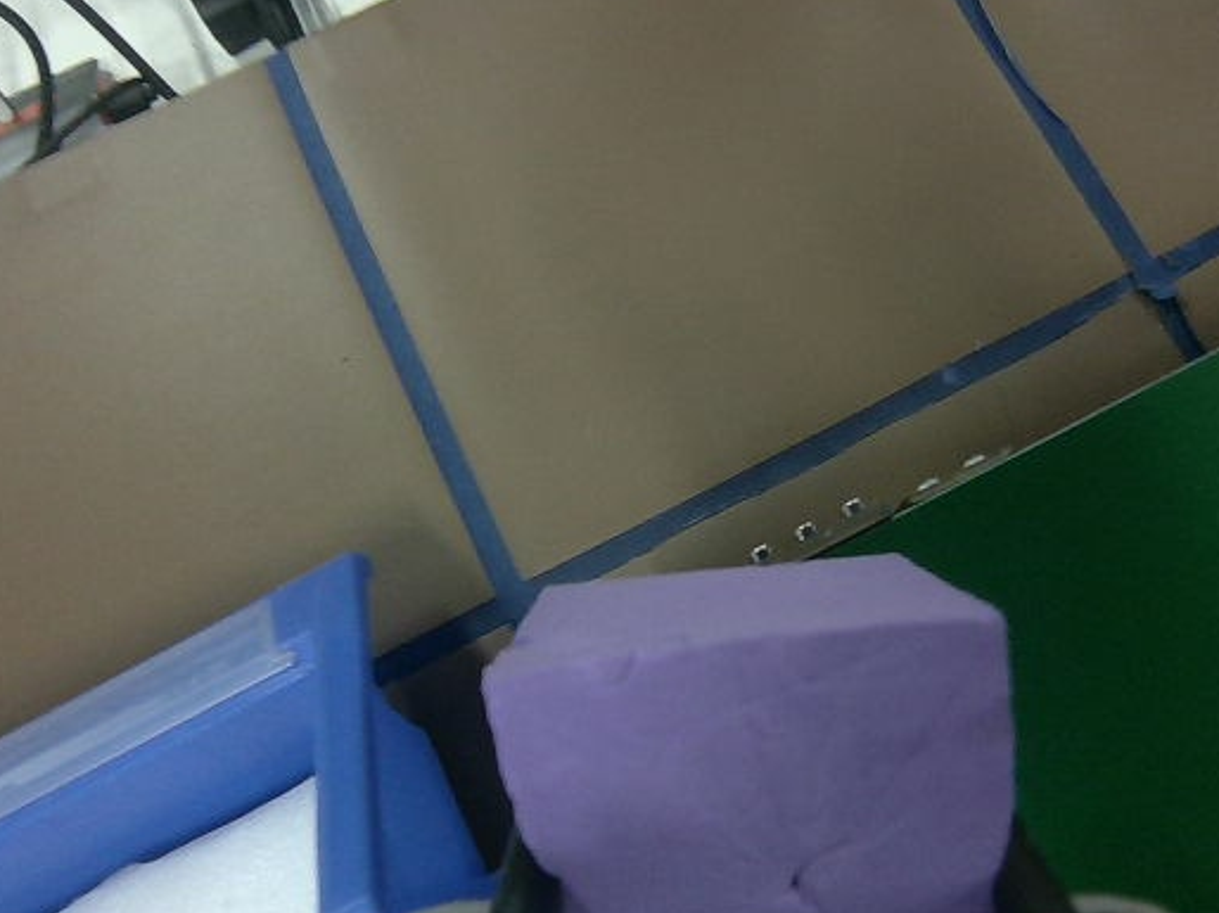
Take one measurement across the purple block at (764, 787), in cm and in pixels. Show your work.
True size ≈ 5.8 cm
Edges: (508, 787), (1011, 787)
Size in the image = 1011 - 508 = 503 px
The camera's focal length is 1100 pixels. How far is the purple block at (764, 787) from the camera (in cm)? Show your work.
Distance = focal length · true size / size in the image = 1100 · 5.8 / 503 = 12.7 cm
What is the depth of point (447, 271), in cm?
40.3
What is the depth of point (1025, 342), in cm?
37.9
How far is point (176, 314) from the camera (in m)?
0.408
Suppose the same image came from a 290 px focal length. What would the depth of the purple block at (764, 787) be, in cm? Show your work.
Distance = focal length · true size / size in the image = 290 · 5.8 / 503 = 3.3 cm
